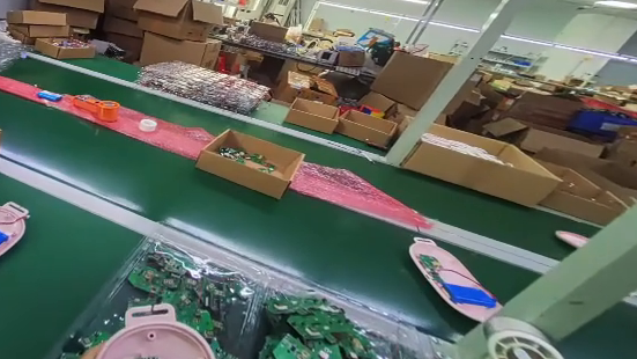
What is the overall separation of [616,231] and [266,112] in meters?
1.084

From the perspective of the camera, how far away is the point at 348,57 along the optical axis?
3.693 meters

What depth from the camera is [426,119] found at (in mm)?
1270

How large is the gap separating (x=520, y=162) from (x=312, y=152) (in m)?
0.691

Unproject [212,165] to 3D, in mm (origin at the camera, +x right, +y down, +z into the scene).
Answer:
(-226, -29, 829)

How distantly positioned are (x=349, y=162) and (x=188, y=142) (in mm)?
583

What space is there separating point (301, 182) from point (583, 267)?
513mm

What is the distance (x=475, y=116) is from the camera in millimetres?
4679

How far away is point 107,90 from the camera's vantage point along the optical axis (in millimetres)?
1267

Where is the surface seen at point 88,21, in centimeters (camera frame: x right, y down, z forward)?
(-174.6, -161.8, 228.8)

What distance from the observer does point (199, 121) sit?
1.330m

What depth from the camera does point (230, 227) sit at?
1.315m

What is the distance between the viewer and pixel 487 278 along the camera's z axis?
2.939 ft

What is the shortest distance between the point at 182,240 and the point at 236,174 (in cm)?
27.2

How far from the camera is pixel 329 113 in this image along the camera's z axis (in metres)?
1.475

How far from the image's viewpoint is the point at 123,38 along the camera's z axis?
2448 millimetres

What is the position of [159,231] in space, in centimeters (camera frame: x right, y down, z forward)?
(-25.7, 12.3, 61.4)
